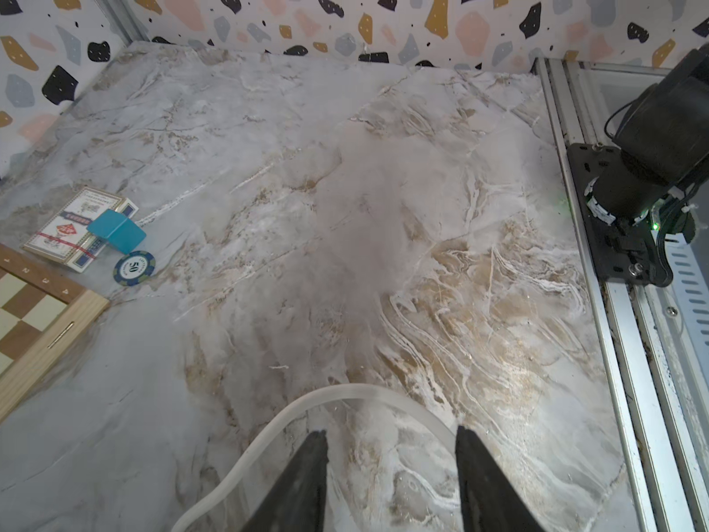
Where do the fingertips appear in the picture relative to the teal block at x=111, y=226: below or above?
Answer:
below
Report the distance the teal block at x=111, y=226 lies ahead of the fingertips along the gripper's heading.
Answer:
9.2 inches
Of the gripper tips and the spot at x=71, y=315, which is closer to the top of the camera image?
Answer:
the spot at x=71, y=315
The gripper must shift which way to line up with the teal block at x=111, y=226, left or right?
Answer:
left
